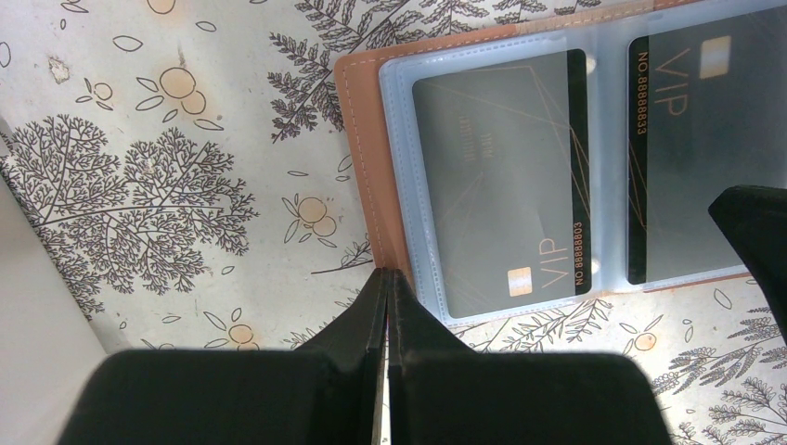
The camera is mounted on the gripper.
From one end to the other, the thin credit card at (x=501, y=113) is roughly 8.5 centimeters.
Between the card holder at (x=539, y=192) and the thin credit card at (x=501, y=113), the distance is 3.0 centimeters.
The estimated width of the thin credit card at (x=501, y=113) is 5.3 centimeters.
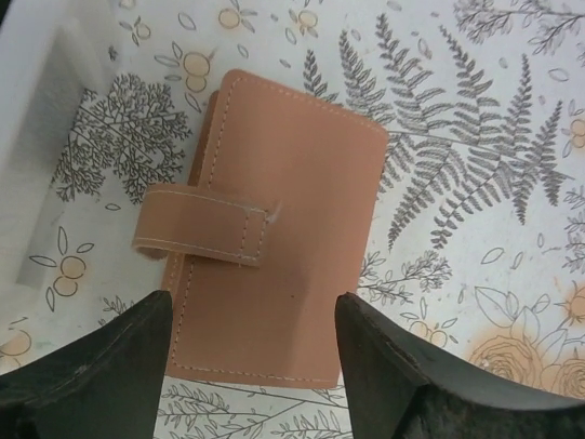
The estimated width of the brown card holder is 8.4 centimeters.
